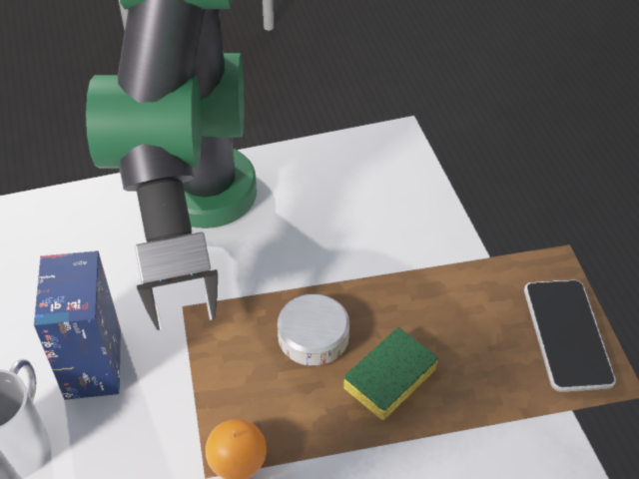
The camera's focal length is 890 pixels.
Guess how far the sponge at pixel (390, 372) is from the lens. Approximately 101.3cm
What's the distance from my viewpoint to the box at pixel (78, 324)? Approximately 91.1cm
In this picture, how far from the camera is the mug at pixel (27, 425)? Approximately 90.7cm
What's the depth of the can at pixel (314, 329) in this frame? Approximately 104.0cm
How far back from the lens is the spot at pixel (246, 139)? Approximately 220.2cm
How much distance lies between the sponge at pixel (390, 372) and the spot at pixel (326, 338), point to point? Approximately 8.4cm
